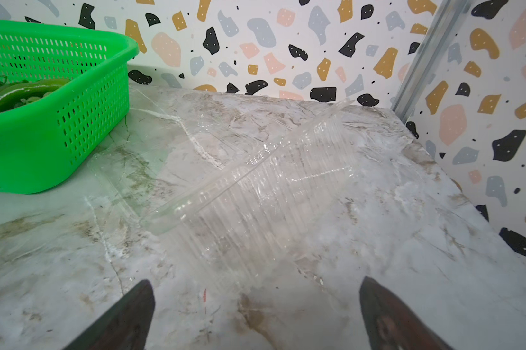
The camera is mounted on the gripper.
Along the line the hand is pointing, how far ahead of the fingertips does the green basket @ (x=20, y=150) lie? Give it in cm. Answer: Roughly 11.2cm ahead of the tips.
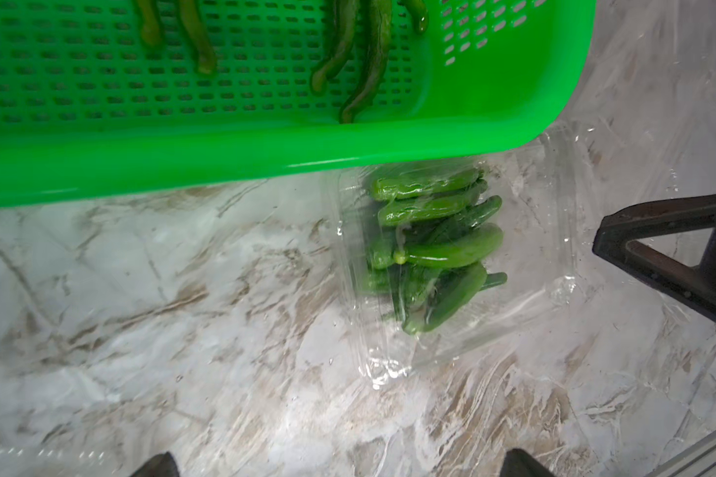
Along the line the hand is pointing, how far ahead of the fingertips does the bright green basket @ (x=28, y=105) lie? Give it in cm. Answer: Roughly 12.5cm ahead of the tips.
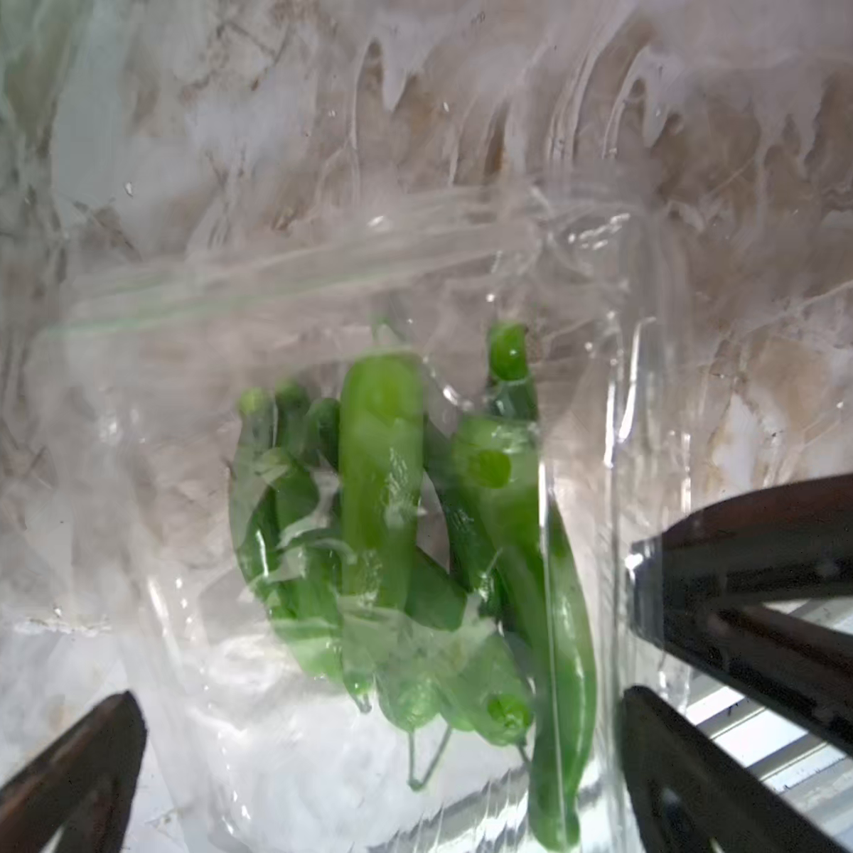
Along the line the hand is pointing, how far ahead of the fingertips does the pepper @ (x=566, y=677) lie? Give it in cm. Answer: Roughly 2.5cm ahead of the tips.
